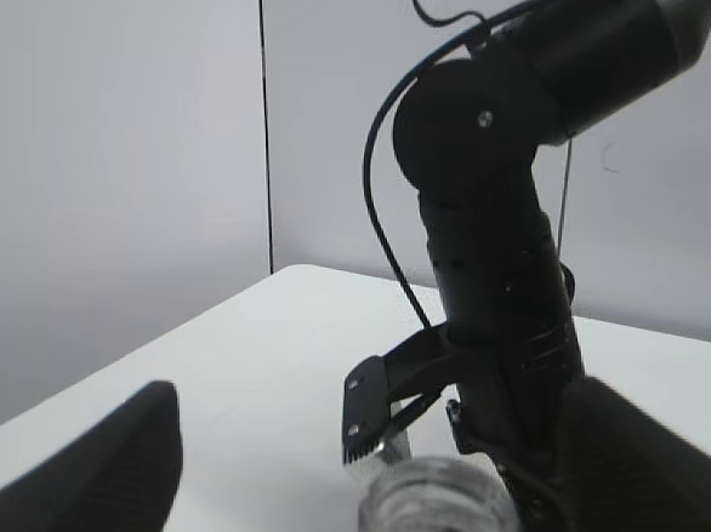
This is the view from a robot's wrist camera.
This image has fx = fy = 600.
(1) distance from camera to the spot at pixel column 220, row 22, in centimetres?
Solution: Around 60.9 centimetres.
(2) what is distance of the spot at pixel column 106, row 66 to the camera
Report lengths in centimetres.
Solution: Around 52.1 centimetres.
(3) Please report the distance between the lens and the spot at pixel column 149, row 235. Report lengths in centimetres.
Solution: Around 59.1 centimetres.
(4) What distance separates the spot at pixel column 85, row 154 from the camera, in centimetres?
Solution: Around 52.2 centimetres.
(5) How far from the camera would you say the spot at pixel column 328, row 17 is, in centimetres?
Solution: Around 61.2 centimetres.
(6) Is the spot at pixel column 670, row 144 at a shallower depth than the spot at pixel column 379, row 52?
Solution: Yep.
(7) what's the real distance the spot at pixel column 328, row 17 to the spot at pixel column 85, row 154
Report lengths in centimetres.
Solution: Around 27.7 centimetres.
